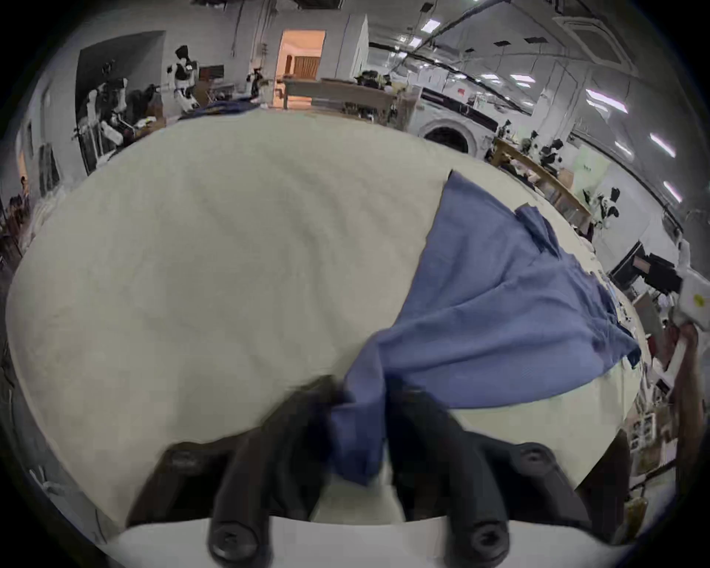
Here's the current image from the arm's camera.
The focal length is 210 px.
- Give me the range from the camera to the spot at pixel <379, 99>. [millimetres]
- 1003 mm from the camera.
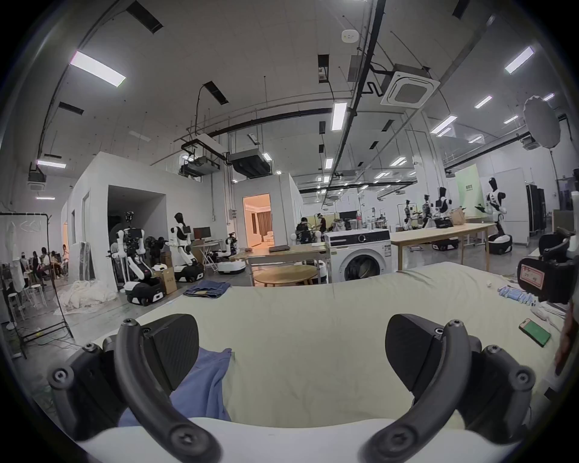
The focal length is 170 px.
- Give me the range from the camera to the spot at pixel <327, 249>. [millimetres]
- 1576 mm from the camera.
